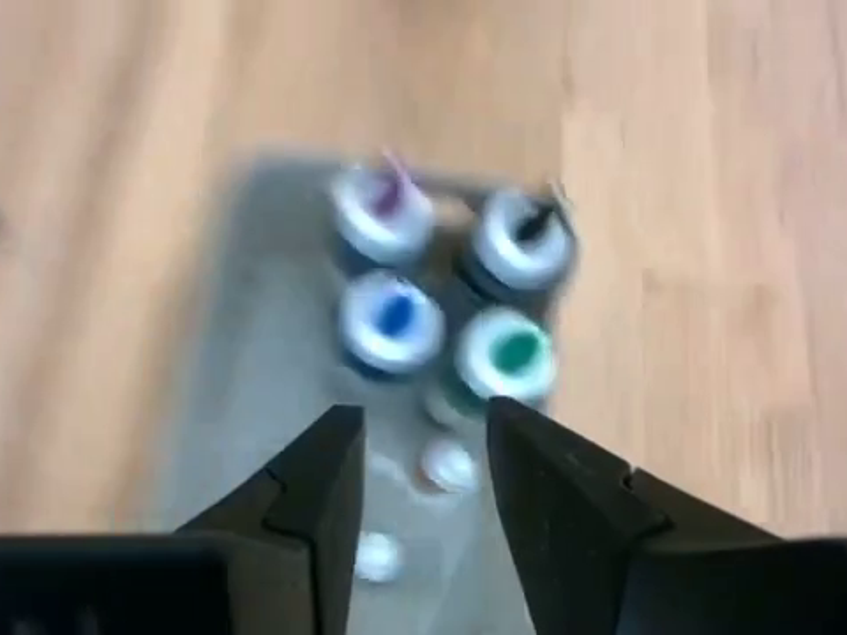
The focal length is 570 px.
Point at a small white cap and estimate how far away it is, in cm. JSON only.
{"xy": [378, 563], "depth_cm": 21.3}
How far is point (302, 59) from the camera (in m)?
0.320
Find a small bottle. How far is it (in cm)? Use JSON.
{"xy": [382, 209], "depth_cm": 18.7}
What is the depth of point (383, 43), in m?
0.329
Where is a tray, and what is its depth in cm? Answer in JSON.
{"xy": [260, 373], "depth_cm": 26.8}
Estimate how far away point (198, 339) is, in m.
0.270
